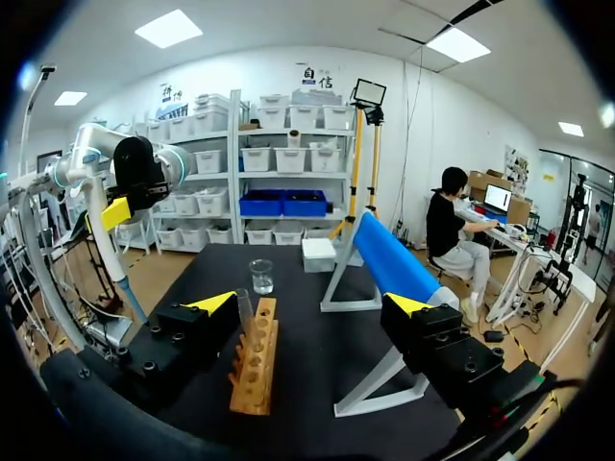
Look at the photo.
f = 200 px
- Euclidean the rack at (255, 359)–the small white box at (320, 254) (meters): 0.43
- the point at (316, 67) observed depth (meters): 1.94
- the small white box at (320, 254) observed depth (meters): 0.66
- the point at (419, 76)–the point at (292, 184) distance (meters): 2.40
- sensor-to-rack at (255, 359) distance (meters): 0.26
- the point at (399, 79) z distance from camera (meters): 2.00
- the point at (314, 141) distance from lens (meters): 2.05
